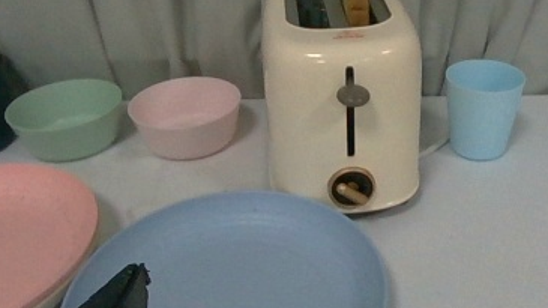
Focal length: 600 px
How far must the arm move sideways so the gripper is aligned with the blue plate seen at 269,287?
It comes to 1.8 in to the left.
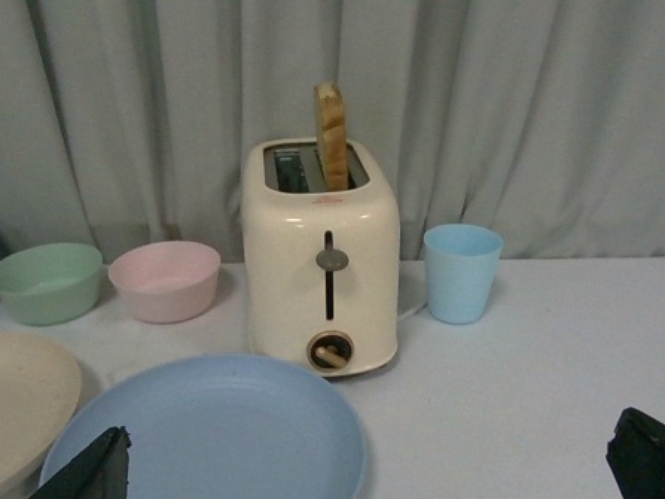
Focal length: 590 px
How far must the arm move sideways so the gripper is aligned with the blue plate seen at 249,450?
It comes to 1.8 in to the left.
